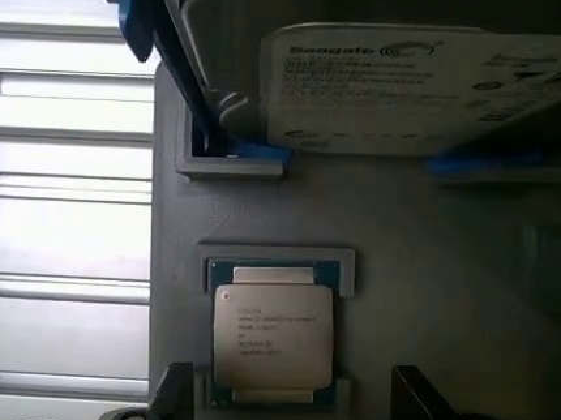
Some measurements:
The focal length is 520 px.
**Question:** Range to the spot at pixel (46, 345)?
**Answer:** 20 cm.

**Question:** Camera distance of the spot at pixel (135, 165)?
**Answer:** 20 cm or so.

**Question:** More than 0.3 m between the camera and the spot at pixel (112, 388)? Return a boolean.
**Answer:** false

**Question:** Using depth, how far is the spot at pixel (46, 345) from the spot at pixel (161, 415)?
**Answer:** Around 11 cm, point to point.

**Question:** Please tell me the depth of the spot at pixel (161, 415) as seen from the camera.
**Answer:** The camera is 11 cm from the spot at pixel (161, 415).

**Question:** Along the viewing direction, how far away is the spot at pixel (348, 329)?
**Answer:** Close to 19 cm.

